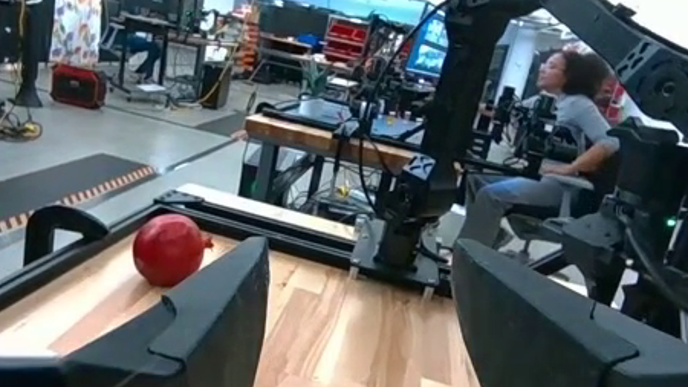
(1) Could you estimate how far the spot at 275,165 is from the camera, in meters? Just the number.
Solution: 1.932
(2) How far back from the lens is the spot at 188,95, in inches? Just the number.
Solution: 214.1
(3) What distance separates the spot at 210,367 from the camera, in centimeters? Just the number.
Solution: 6.6
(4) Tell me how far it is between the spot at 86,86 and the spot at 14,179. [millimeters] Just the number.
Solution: 2082
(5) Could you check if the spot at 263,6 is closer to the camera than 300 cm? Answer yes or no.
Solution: no
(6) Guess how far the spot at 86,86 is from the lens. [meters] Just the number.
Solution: 4.546
